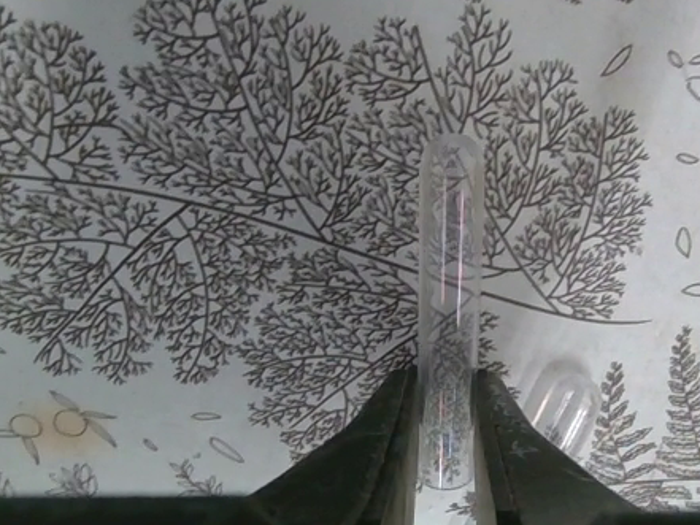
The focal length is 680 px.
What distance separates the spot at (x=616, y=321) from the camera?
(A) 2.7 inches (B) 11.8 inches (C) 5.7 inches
(C)
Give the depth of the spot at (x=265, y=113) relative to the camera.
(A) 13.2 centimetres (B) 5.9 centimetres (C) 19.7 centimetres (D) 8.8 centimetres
(A)
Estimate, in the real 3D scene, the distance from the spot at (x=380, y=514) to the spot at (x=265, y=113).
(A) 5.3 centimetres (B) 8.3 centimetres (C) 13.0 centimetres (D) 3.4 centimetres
(B)
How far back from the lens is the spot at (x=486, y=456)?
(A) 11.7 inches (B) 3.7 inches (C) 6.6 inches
(B)
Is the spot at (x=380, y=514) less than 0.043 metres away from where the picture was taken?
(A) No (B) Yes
(A)
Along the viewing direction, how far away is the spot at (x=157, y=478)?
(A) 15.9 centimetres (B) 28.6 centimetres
(A)
